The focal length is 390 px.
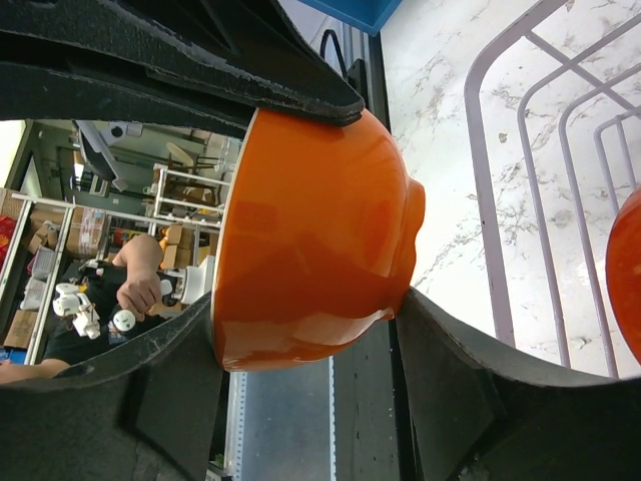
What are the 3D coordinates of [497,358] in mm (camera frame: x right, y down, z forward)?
(37, 24, 80)

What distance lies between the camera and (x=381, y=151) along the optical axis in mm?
119

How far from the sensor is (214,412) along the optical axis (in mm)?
121

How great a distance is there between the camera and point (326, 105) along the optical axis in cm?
10.6

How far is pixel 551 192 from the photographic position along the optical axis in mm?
279

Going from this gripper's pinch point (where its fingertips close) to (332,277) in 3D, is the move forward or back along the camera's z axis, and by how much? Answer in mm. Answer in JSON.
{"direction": "back", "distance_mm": 40}

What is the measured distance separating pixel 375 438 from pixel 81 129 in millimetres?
656

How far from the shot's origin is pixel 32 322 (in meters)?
2.965

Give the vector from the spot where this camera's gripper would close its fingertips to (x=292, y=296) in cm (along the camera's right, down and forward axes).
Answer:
(-0.5, -0.6, -4.1)

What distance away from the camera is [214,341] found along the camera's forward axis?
116 millimetres

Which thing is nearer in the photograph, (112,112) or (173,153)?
(112,112)

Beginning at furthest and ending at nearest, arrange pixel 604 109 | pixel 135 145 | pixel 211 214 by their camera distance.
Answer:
pixel 135 145 → pixel 211 214 → pixel 604 109

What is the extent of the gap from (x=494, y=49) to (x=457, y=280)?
199 millimetres

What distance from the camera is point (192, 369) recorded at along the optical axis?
0.331 ft

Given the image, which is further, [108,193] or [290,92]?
[108,193]

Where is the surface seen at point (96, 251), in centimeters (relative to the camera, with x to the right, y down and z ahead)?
(-188.7, 8.2, 330.4)

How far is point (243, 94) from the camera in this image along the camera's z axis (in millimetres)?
103

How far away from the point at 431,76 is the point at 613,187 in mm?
245

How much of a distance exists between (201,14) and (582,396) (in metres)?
0.118

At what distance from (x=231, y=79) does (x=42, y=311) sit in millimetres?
3619

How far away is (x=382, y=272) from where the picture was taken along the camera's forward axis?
117 millimetres

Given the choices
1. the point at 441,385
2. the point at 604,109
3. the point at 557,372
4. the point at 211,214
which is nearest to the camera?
the point at 557,372

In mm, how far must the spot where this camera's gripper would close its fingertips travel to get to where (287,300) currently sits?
42

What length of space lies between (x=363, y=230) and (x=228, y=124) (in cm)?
4.8

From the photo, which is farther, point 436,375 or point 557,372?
point 436,375

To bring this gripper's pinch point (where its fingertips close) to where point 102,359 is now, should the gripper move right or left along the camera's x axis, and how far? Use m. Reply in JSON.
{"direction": "left", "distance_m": 0.045}

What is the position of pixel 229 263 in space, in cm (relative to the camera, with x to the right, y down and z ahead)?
(-2.3, 0.6, 10.2)
